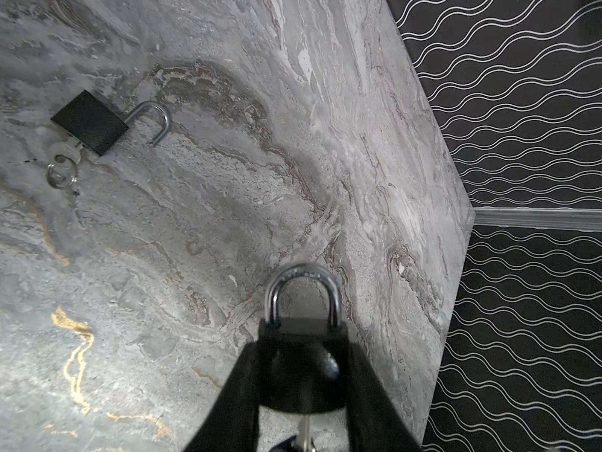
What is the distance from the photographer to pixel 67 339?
7.14 inches

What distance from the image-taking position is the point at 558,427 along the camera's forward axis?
0.48m

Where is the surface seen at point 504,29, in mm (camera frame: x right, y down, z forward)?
(332, -300, 390)

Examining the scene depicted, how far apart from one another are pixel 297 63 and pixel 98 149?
0.22 metres

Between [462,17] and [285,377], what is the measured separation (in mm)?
561

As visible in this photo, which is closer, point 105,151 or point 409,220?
point 105,151

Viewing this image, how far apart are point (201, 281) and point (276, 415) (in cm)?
19.3

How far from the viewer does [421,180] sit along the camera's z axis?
50.2 centimetres

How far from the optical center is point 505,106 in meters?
0.49

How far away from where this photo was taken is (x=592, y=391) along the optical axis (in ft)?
1.56

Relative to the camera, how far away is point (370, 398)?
6.8 centimetres

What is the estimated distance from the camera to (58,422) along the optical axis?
183mm

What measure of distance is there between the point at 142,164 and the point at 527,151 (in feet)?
2.38

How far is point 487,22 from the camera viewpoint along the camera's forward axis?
392mm

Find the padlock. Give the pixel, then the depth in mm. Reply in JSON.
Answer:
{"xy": [301, 372], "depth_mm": 79}

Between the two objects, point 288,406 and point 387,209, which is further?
point 387,209

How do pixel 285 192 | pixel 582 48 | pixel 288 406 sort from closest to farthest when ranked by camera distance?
pixel 288 406 < pixel 285 192 < pixel 582 48

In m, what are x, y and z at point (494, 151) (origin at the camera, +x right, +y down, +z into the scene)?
(0.456, -0.164, 0.579)
